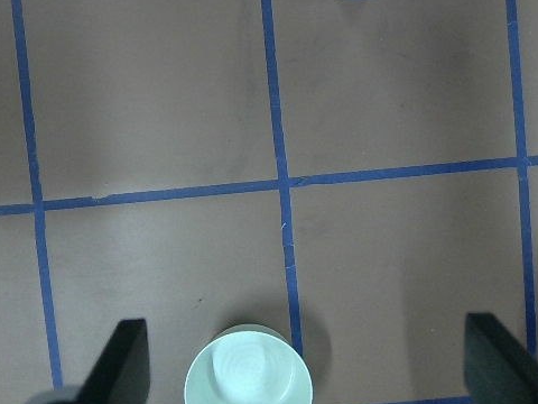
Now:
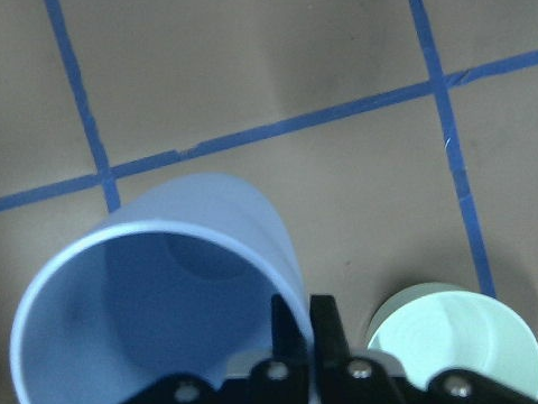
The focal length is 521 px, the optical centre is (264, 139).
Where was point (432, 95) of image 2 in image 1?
[278, 190]
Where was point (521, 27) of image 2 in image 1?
[346, 154]
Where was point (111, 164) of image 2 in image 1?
[44, 199]
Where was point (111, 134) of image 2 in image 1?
[47, 177]
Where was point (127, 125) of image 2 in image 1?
[60, 172]
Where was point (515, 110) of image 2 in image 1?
[334, 211]
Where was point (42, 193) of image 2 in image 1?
out of view
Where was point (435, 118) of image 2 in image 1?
[278, 206]
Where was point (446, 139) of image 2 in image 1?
[283, 223]
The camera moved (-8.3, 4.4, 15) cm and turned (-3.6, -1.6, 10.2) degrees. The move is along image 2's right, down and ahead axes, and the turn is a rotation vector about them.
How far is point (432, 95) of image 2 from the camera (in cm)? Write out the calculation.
In image 1: (278, 190)
Lens distortion: small
With the camera's turn undone = (278, 190) rotated by (3.6, 1.6, -10.2) degrees = (298, 153)
Parallax in x = 298 - 432 = -134 px
Pixels from centre = 298 - 264 = 34 px
Depth = (focal length * move right - pixels from centre * move ahead) / parallax = (521 * (-8.3) - 34 * 15) / (-134) = (-4324.3 - 510) / (-134) = -4834.3 / (-134) = 36.1 cm
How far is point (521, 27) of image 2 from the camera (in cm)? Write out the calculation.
In image 1: (346, 154)
Lens distortion: small
With the camera's turn undone = (346, 154) rotated by (3.6, 1.6, -10.2) degrees = (359, 105)
Parallax in x = 359 - 521 = -162 px
Pixels from centre = 359 - 264 = 95 px
Depth = (focal length * move right - pixels from centre * move ahead) / parallax = (521 * (-8.3) - 95 * 15) / (-162) = (-4324.3 - 1425) / (-162) = -5749.3 / (-162) = 35.5 cm
